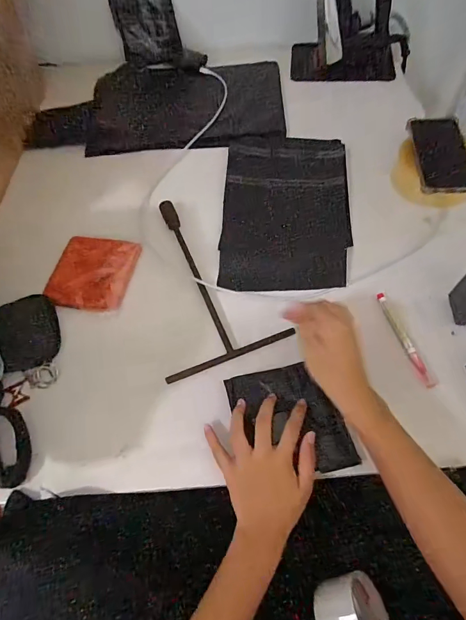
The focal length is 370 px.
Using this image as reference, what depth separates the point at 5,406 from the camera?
0.461 metres

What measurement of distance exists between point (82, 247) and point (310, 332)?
1.239 feet

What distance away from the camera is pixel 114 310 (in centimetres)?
53.0

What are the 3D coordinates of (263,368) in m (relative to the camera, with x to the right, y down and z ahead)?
(0.038, 0.074, 0.469)

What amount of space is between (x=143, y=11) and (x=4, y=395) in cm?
80.2

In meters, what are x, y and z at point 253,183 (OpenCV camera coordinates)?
(0.036, -0.217, 0.635)

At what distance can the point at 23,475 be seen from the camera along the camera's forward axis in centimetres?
42.6

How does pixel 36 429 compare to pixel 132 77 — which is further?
pixel 132 77

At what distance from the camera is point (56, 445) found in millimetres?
445

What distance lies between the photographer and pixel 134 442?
0.443m

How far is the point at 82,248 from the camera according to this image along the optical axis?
1.874ft

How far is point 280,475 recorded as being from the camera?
39.5 cm

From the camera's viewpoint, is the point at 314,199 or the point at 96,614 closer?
the point at 96,614

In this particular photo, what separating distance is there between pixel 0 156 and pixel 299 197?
0.532 metres

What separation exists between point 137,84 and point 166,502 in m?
0.810

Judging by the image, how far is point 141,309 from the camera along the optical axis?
52.6 centimetres

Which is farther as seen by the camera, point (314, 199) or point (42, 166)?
point (42, 166)

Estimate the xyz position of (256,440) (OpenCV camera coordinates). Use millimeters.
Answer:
(26, 144, 409)

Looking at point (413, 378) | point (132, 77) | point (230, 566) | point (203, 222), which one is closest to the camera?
point (230, 566)

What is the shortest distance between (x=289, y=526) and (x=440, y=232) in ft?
1.554

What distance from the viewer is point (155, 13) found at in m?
0.778

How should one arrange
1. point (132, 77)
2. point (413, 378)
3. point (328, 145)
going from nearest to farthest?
1. point (413, 378)
2. point (328, 145)
3. point (132, 77)

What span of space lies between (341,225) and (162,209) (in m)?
0.289
